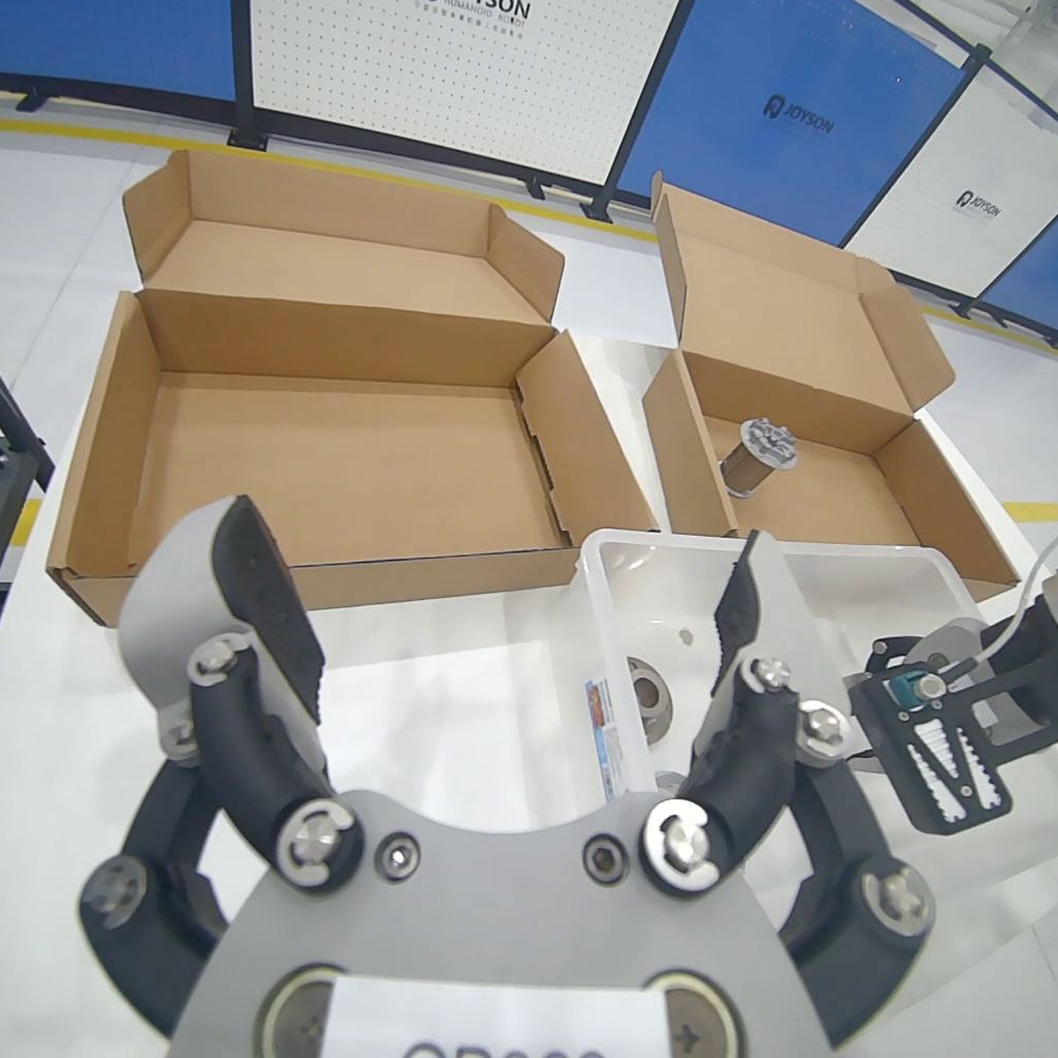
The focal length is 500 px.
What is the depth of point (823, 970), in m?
0.057
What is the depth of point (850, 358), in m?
0.534
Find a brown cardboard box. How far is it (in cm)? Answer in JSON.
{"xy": [347, 351], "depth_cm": 39.3}
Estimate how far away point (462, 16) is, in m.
1.456
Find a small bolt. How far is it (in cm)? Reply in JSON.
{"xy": [771, 671], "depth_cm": 7.9}
